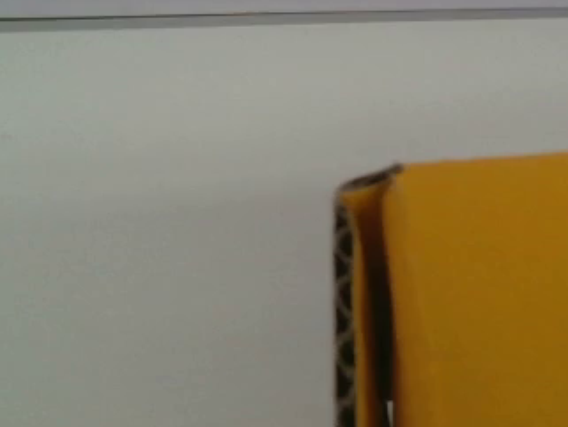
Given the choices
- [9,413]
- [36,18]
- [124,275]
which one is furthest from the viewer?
[36,18]

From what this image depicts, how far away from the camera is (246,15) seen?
0.51 metres

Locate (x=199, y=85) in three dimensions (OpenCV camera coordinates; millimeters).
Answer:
(-49, -75, 430)

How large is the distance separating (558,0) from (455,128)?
0.22 meters

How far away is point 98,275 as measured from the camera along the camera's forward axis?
13.01 inches

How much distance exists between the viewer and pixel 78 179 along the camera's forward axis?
371mm

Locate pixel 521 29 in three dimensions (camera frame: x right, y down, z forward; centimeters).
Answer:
(17.8, -13.9, 51.1)

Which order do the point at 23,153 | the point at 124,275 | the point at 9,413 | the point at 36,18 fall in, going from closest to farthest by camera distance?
the point at 9,413 < the point at 124,275 < the point at 23,153 < the point at 36,18

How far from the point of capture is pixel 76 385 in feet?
0.96

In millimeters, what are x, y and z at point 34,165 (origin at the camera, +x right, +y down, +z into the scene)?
(-124, -23, 375)

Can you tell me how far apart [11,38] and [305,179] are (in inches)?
7.91

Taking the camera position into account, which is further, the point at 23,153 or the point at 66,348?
the point at 23,153

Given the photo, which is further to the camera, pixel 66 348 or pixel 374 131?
pixel 374 131

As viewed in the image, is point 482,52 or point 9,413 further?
point 482,52

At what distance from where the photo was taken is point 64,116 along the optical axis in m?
0.40

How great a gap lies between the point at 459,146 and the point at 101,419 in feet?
0.83

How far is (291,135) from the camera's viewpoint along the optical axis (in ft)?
1.33

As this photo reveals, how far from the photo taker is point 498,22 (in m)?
0.51

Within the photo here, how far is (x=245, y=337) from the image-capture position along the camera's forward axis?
0.31 metres

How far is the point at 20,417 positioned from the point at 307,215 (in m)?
0.16

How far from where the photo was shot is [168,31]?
18.32 inches

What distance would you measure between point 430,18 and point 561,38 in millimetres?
101

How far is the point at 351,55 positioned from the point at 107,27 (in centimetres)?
15.4
